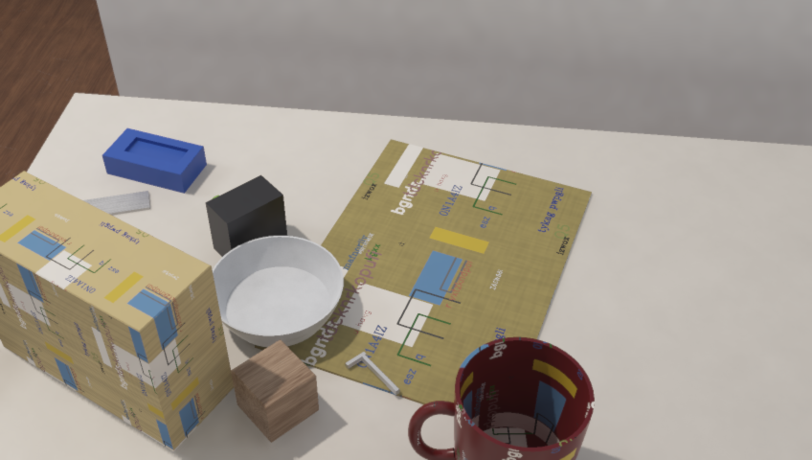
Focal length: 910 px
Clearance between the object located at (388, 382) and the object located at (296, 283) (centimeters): 3.9
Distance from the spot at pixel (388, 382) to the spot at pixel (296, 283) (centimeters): 14.3
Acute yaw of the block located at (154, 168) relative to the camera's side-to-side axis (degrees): 19
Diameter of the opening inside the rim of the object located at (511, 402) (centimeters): 9.2
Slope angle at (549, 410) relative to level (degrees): 86
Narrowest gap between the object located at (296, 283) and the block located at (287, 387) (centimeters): 1.4
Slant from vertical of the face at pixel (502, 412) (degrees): 5
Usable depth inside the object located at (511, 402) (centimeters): 10.3
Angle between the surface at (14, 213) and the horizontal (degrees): 0
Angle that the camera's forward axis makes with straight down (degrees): 46
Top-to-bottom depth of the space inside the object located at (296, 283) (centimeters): 2.8
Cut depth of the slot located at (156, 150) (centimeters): 0.5
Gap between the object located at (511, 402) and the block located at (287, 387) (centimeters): 9.4
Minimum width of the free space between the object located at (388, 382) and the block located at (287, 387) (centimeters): 4.3
